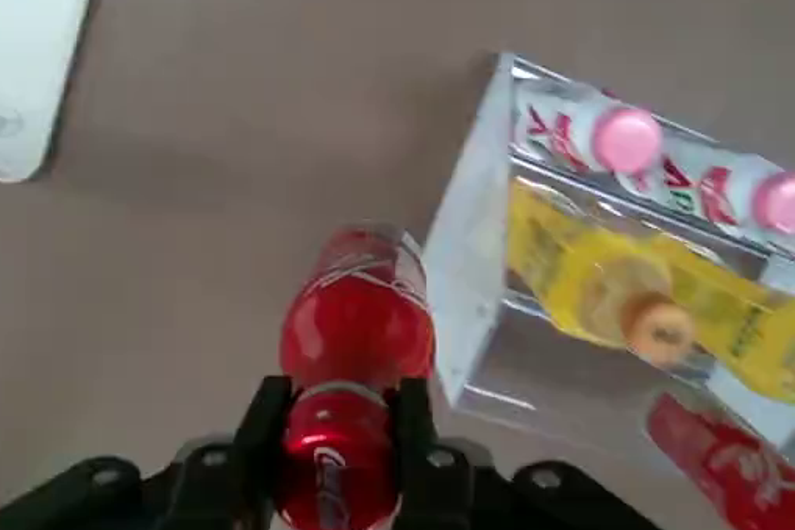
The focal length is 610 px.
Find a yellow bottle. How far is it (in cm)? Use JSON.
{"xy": [603, 285], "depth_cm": 30.4}
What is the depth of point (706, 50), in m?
0.561
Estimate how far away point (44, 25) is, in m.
0.509
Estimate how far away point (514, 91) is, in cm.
49.5
